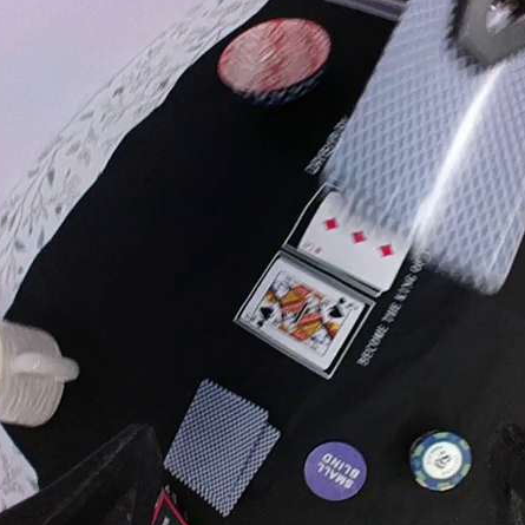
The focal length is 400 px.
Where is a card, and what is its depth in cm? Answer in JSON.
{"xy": [358, 248], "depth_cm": 33.8}
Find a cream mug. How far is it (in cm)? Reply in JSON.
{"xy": [10, 371], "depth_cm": 25.8}
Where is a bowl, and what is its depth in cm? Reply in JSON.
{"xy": [271, 64], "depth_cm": 42.7}
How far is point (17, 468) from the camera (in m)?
0.293
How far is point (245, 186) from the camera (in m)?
0.379
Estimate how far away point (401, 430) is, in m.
0.280
